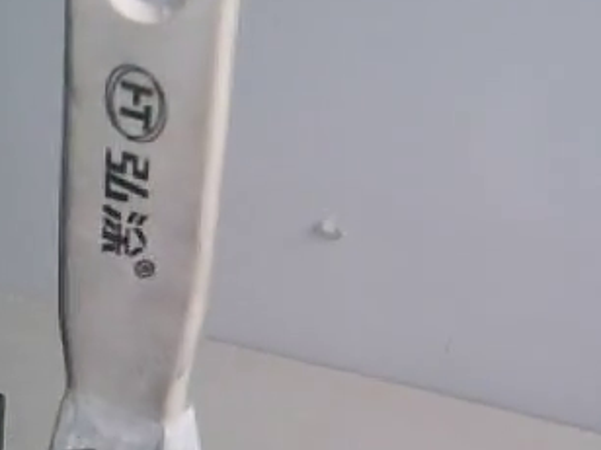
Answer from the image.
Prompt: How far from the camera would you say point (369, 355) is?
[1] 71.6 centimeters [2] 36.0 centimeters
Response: 1

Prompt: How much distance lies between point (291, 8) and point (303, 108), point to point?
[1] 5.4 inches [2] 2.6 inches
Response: 2

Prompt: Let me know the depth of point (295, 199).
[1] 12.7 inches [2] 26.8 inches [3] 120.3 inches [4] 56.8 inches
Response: 2

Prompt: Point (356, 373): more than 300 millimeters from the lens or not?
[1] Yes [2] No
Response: 1

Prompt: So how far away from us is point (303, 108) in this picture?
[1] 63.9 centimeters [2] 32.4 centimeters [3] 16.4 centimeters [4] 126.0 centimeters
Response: 1

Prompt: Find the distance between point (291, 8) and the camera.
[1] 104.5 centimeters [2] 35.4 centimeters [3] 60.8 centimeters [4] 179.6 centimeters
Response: 3

